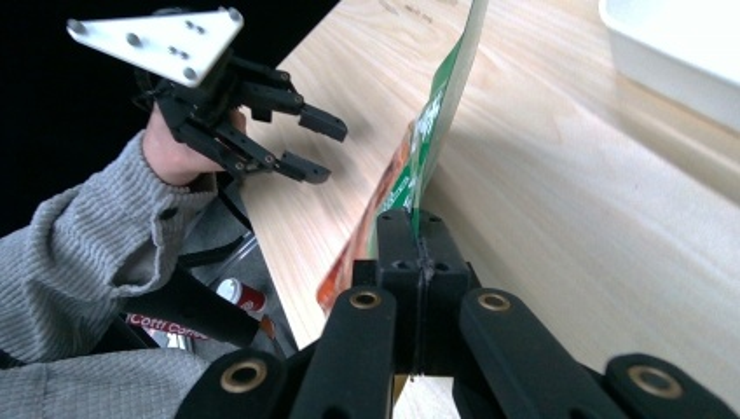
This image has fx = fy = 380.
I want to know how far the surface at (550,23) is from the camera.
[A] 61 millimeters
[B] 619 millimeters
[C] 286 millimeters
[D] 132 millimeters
[C]
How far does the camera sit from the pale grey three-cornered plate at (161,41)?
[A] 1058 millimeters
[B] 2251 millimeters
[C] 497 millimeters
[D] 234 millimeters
[D]
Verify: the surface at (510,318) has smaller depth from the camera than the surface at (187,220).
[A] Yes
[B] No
[A]
